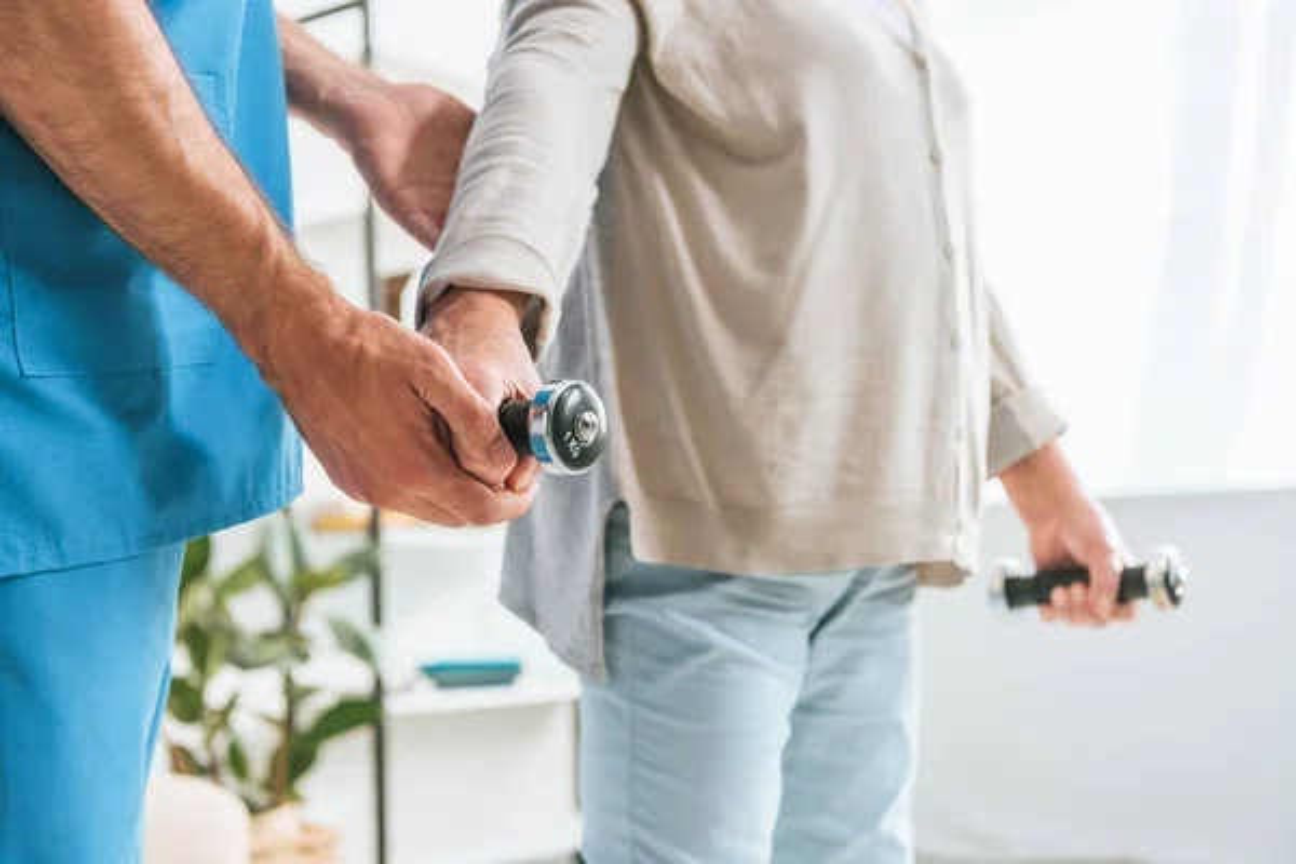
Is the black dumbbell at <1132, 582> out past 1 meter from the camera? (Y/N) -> Y
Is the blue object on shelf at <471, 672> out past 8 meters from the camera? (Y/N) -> N
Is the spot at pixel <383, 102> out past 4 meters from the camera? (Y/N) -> N
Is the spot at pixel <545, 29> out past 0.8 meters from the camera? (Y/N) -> Y
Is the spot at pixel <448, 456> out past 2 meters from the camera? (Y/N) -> N
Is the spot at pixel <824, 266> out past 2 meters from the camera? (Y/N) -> N
